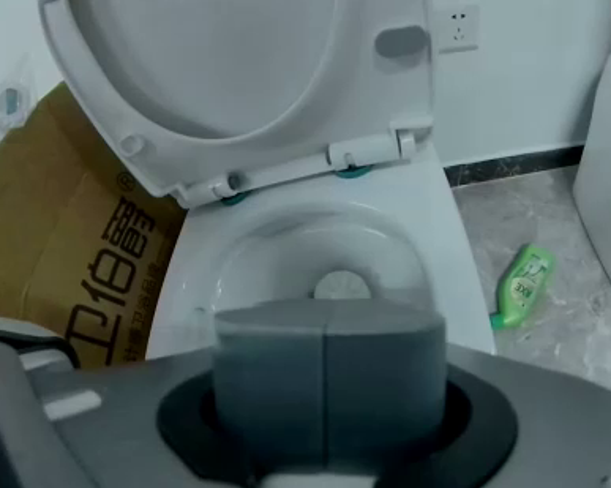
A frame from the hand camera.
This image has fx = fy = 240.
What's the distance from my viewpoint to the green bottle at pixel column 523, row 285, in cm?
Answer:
39.6 cm.
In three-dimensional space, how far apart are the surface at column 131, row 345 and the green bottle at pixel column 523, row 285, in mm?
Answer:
750 mm.
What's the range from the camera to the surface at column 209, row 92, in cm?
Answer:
20.1 cm.
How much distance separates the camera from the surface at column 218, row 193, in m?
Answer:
0.293 m.
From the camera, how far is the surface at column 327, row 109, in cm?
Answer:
19.4 cm.
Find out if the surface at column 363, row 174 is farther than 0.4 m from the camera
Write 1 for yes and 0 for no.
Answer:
0
